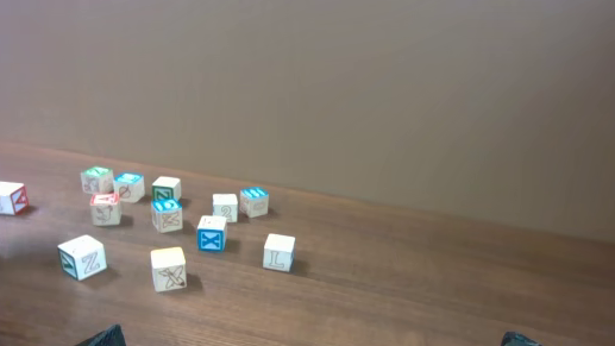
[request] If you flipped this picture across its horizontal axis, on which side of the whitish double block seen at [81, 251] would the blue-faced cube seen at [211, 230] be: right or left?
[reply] right
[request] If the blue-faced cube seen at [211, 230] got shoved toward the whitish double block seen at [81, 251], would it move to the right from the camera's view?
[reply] no
